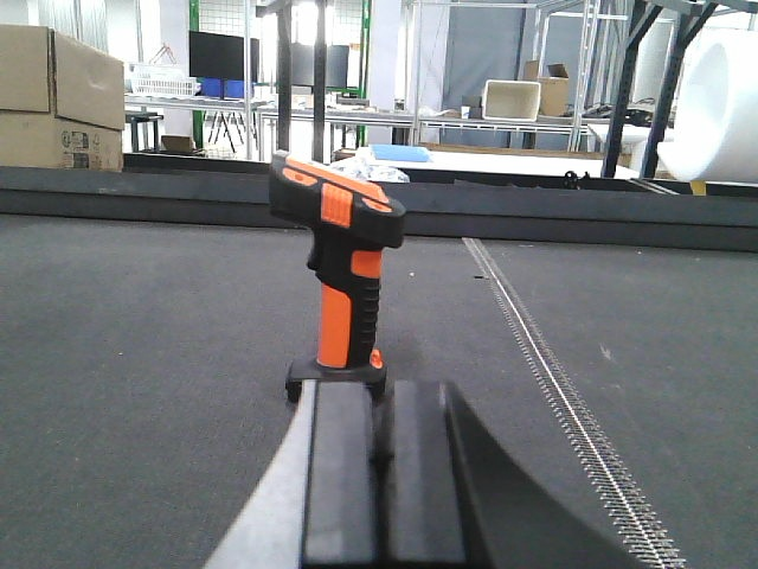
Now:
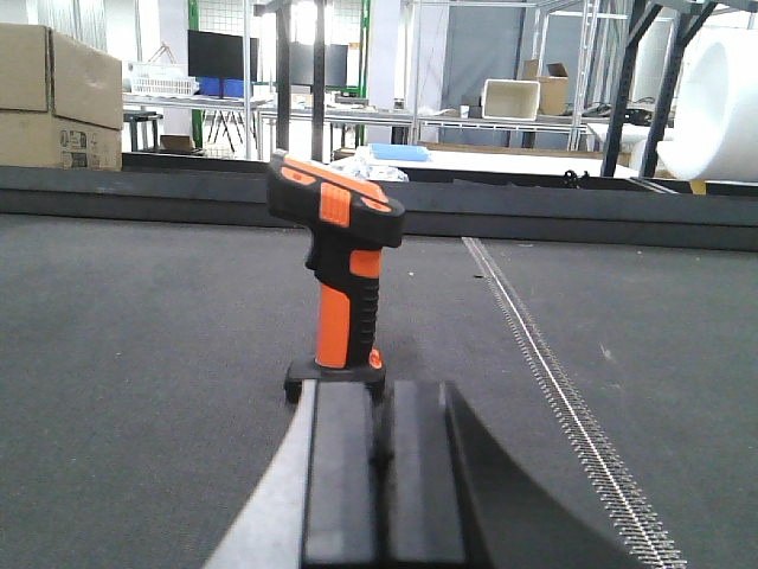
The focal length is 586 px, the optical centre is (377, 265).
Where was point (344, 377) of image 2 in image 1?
[344, 377]
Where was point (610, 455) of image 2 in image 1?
[609, 455]
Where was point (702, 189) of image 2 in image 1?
[703, 189]
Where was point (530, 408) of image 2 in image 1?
[529, 408]
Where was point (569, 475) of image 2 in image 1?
[568, 475]
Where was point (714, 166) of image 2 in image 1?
[714, 167]
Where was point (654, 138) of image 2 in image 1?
[654, 138]
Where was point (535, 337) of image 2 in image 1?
[536, 337]
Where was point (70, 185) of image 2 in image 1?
[72, 186]
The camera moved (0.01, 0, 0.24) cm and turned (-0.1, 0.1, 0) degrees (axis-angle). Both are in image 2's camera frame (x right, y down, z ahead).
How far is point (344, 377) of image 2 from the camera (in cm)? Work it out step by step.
Match in image 1: (344, 377)
Lens distortion: small
Corrected for the turn = (344, 377) rotated by (0.1, -0.1, 0) degrees = (343, 376)
Parallax in x = 343 - 344 = -1 px, too small to triangulate
Depth ~ 45.3 cm
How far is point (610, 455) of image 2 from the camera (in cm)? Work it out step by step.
Match in image 1: (609, 455)
Lens distortion: small
Corrected for the turn = (609, 455) rotated by (0.1, -0.1, 0) degrees = (608, 454)
Parallax in x = 608 - 610 = -2 px, too small to triangulate
Depth ~ 41.5 cm
